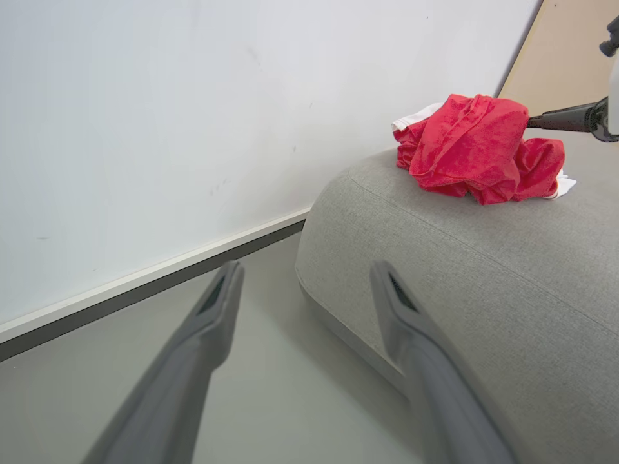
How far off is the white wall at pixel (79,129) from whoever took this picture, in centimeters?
38.8

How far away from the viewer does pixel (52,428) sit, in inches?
15.3

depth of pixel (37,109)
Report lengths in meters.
0.346

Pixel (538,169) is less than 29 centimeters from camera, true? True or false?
False

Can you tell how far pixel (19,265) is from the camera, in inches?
16.1

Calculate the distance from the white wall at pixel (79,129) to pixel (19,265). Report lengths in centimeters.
21.0

